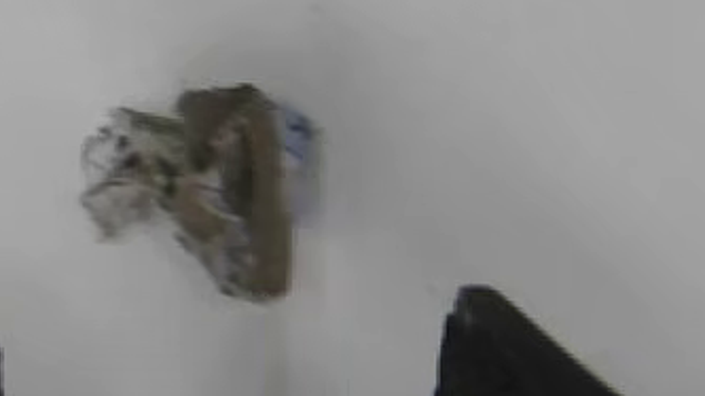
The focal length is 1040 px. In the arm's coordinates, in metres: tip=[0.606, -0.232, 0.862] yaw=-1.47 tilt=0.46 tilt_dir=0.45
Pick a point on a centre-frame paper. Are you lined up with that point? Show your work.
Centre-frame paper: at (214, 183)
Going straight down, the gripper lands at: (257, 257)
Error right in the picture ≈ -0.007 m
Error up in the picture ≈ 0.013 m
Picture right, in the arm's axes = (cos(yaw), sin(yaw)) = (cos(-1.47), sin(-1.47)) = (0.101, -0.995)
Picture up, in the arm's axes = (-sin(yaw), cos(yaw)) = (0.995, 0.101)
Move = error right × picture right + error up × picture up = -0.007 × (0.101, -0.995) + 0.013 × (0.995, 0.101) = (0.012, 0.008) m
New position = tip + move = (0.606, -0.232) + (0.012, 0.008) = (0.618, -0.224) m
Length of the move = √(0.012² + 0.008²) = 0.014 m
Lined up (within 0.02 m)? 0.014 < 0.02, so yes
